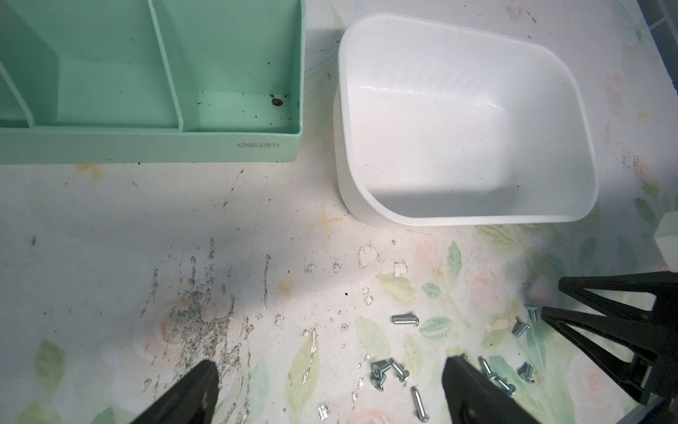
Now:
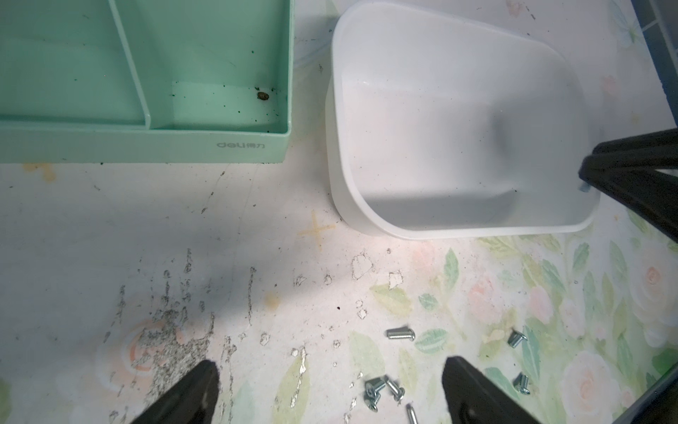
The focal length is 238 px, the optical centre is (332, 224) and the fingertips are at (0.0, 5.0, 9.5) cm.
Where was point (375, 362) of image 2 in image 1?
[381, 345]
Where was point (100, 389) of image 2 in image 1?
[137, 359]
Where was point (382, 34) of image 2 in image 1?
[385, 43]
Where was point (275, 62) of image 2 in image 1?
[288, 71]
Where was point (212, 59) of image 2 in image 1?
[233, 70]
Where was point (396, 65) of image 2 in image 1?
[399, 70]
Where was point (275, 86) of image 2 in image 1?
[288, 93]
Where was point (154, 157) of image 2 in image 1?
[183, 156]
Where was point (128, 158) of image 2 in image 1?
[162, 158]
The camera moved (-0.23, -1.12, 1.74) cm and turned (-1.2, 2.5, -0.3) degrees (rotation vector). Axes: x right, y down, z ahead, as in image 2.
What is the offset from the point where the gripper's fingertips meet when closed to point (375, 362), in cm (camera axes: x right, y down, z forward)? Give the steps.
Match in image 1: (381, 345)
Lens distortion: small
Without the rotation = (381, 345) rotated by (1.2, -2.5, 0.3) degrees = (369, 338)
Parallax in y = 338 - 362 = -24 px
Pixels from centre = 338 - 224 = 114 px
Depth = (focal length * move down - pixels from centre * move ahead) / parallax = (238 * (-1.12) - 114 * 1.74) / (-24) = (-266.56 - 198.36) / (-24) = -464.92 / (-24) = 19.4 cm
Right of the camera: about 3.5 cm
Down from the camera: about 10.5 cm
Offset = (right, down, depth) - fingertips = (3.5, 10.5, 19.4) - (0.0, 5.0, 9.5) = (3.5, 5.5, 9.9) cm
Between the fingers? no
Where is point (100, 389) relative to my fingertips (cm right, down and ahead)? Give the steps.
Match in image 1: (137, 359)
Lens distortion: small
Without the rotation = (137, 359) rotated by (1.2, -2.5, 0.3) degrees = (121, 356)
Parallax in y = 356 - 389 = -33 px
Pixels from centre = 356 - 224 = 132 px
Depth = (focal length * move down - pixels from centre * move ahead) / parallax = (238 * (-1.12) - 132 * 1.74) / (-33) = (-266.56 - 229.68) / (-33) = -496.24 / (-33) = 15.0 cm
Right of the camera: about -14.7 cm
Down from the camera: about 9.7 cm
Offset = (right, down, depth) - fingertips = (-14.7, 9.7, 15.0) - (0.0, 5.0, 9.5) = (-14.7, 4.7, 5.5) cm
Between the fingers? no
